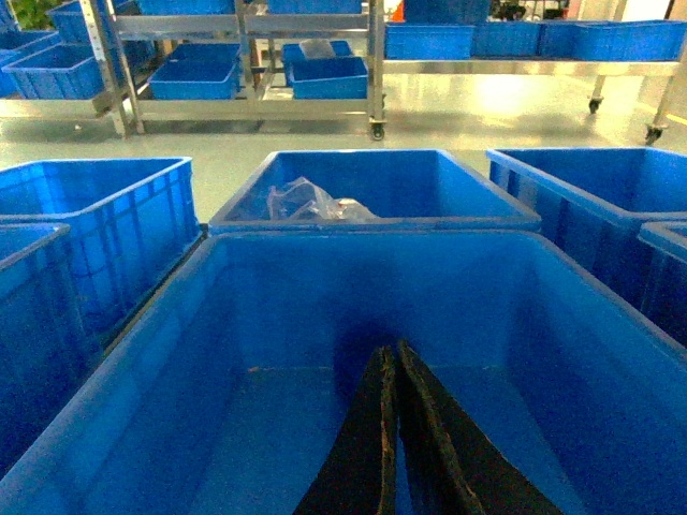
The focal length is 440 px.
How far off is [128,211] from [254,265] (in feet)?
0.958

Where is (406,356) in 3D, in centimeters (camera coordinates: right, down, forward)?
(1.2, 2.0, 9.7)

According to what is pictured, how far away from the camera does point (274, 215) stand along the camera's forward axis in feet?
2.163

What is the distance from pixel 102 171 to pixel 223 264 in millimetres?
612

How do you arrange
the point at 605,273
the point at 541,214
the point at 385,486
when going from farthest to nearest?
the point at 541,214, the point at 605,273, the point at 385,486

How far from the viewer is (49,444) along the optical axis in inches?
7.16

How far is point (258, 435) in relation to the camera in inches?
15.54

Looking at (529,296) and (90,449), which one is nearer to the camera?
(90,449)

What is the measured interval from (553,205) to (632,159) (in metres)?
0.411

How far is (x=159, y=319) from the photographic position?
10.95 inches

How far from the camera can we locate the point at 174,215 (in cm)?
77.1

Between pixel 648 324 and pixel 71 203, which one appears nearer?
pixel 648 324

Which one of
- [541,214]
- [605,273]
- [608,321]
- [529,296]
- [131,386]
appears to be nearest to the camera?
[131,386]

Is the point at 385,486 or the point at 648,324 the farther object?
the point at 648,324

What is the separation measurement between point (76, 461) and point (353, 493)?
7.42 inches

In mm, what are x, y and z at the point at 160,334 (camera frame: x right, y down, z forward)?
(-121, 41, 273)

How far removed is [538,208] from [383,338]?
355 mm

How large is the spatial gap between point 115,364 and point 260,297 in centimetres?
21.8

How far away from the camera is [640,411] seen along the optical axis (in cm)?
26.0

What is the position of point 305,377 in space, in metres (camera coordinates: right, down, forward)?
(-0.051, 0.116, 0.463)

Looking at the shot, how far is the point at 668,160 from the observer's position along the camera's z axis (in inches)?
32.00

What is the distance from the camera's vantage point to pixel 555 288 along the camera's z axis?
0.365 m

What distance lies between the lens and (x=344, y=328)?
459 millimetres
